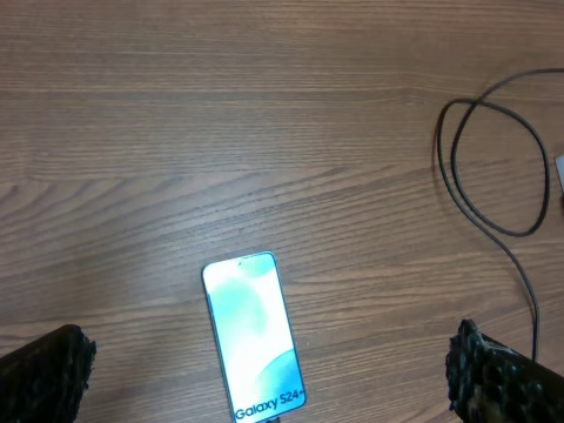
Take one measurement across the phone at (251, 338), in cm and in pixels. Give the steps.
Real size: about 7.3 cm
Endpoints: (218, 346), (290, 330)
Size in pixels = sqrt((290 - 218)^2 + (346 - 330)^2) = 74 px
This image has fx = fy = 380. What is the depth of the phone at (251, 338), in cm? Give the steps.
Distance = focal length * real size / size in pixels = 380 * 7.3 / 74 = 37.5 cm
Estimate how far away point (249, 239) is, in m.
0.399
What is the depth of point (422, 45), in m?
0.519
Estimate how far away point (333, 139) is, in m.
0.450
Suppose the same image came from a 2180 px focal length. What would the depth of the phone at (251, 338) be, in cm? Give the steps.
Distance = focal length * real size / size in pixels = 2180 * 7.3 / 74 = 215.1 cm
